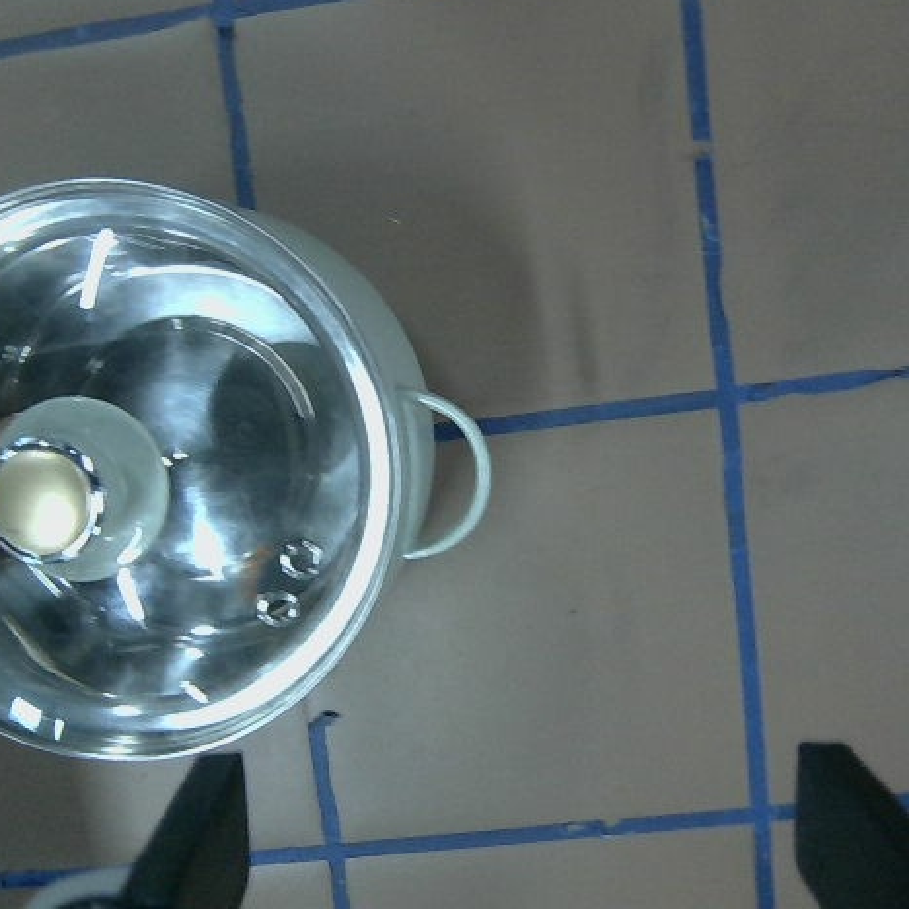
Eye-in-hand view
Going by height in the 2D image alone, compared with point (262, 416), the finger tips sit lower.
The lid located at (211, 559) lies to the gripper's left.
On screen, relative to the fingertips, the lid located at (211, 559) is higher.
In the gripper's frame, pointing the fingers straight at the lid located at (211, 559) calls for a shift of 13.6 cm left and 3.7 cm down.
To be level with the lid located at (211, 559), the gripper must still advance 30.7 cm.
